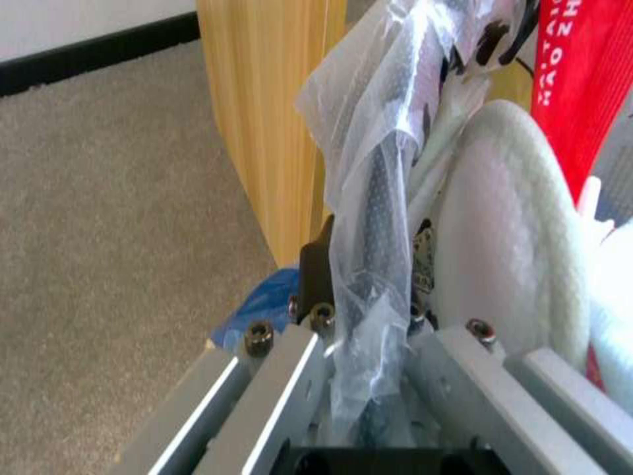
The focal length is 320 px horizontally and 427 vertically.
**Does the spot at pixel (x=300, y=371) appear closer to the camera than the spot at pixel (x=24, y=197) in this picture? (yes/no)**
Yes.

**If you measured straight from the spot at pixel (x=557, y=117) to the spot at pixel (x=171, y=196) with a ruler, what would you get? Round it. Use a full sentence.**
The distance of the spot at pixel (x=557, y=117) from the spot at pixel (x=171, y=196) is about 59 cm.

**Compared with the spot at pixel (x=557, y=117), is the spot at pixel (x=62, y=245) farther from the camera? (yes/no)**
Yes.

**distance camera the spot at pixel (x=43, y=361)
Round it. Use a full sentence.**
The distance from the camera to the spot at pixel (x=43, y=361) is 45 cm.

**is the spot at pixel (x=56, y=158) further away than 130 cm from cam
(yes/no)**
No.

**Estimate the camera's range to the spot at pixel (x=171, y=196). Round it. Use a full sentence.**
From where the picture was taken, the spot at pixel (x=171, y=196) is about 60 cm away.

